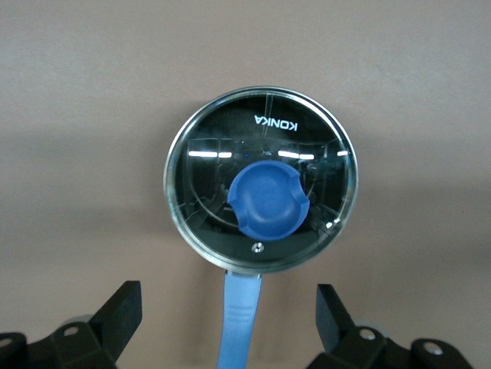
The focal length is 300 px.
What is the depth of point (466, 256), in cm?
38.9
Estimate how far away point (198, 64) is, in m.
0.315
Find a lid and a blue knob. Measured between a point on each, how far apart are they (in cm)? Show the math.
Lid: at (261, 173), depth ≈ 21.8 cm
Blue knob: at (270, 204), depth ≈ 22.3 cm
Gap in the image plane ≈ 2.4 cm
Depth gap = 22.3 - 21.8 = 0.5 cm
Straight-line distance = √(gap in the image plane² + depth gap²) = √(2.4² + 0.5²) = 2.5 cm
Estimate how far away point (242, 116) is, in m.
0.241
